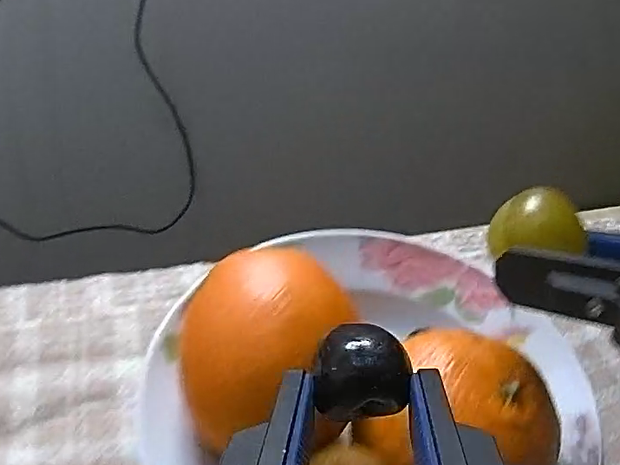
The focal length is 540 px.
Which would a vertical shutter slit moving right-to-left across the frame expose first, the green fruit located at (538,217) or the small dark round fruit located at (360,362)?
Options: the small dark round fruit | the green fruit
the green fruit

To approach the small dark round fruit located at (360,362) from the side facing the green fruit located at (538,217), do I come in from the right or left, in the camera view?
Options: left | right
right

